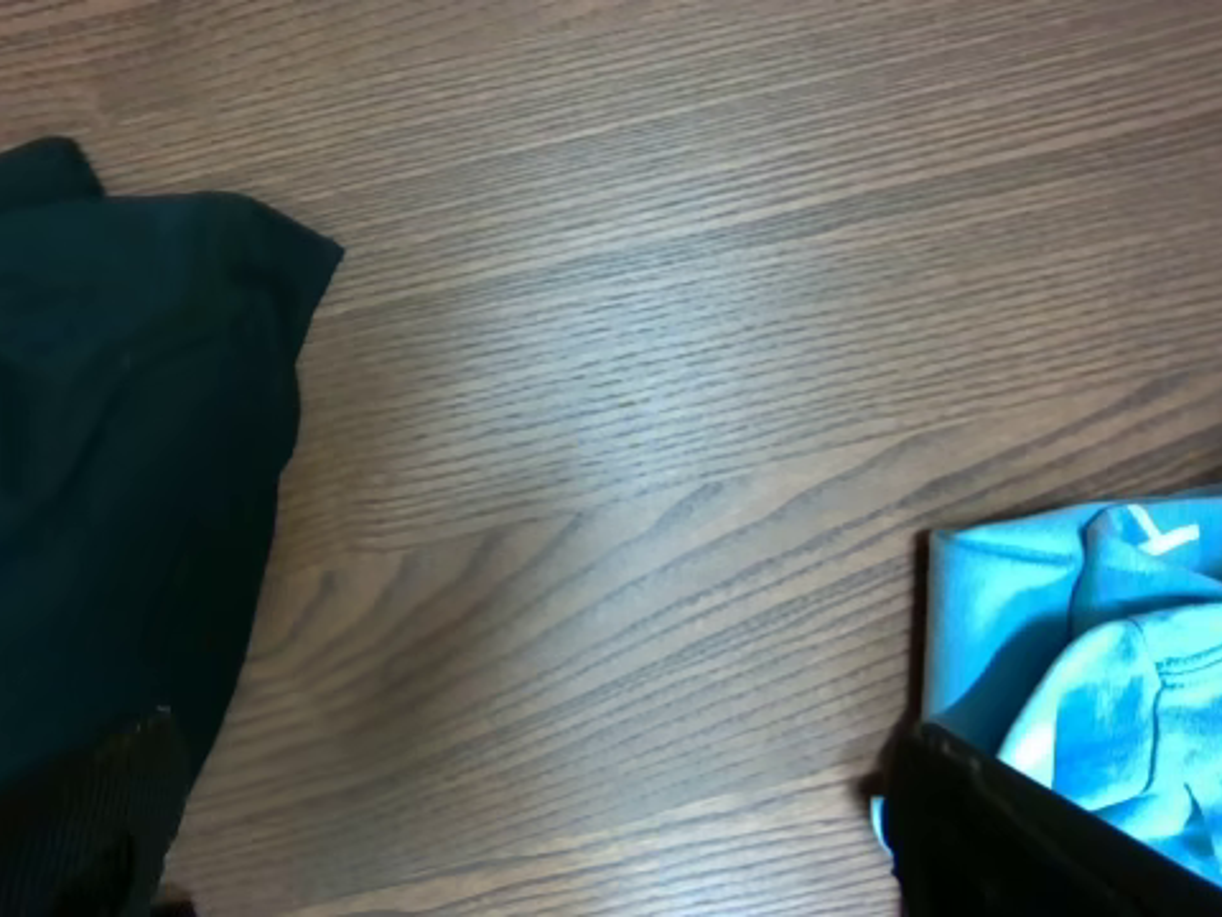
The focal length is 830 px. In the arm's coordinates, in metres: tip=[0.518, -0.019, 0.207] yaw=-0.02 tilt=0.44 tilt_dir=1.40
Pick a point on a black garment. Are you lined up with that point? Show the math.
Black garment: at (14, 403)
Going straight down, the gripper lands at: (495, 537)
Error right in the image: about -0.163 m
Error up in the image: about 0.047 m
Image right, in the arm's axes = (cos(yaw), sin(yaw)) = (cos(-0.02), sin(-0.02)) = (1.000, -0.020)
Image up, in the arm's axes = (-sin(yaw), cos(yaw)) = (0.020, 1.000)
Move = error right * image right + error up * image up = -0.163 * (1.000, -0.020) + 0.047 * (0.020, 1.000) = (-0.162, 0.050) m
Goal = tip + move = (0.518, -0.019) + (-0.162, 0.050) = (0.356, 0.031) m
Distance to move = sqrt((-0.162)^2 + 0.050^2) = 0.170 m
Lined up (within 0.02 m)? 0.170 >= 0.02, so no
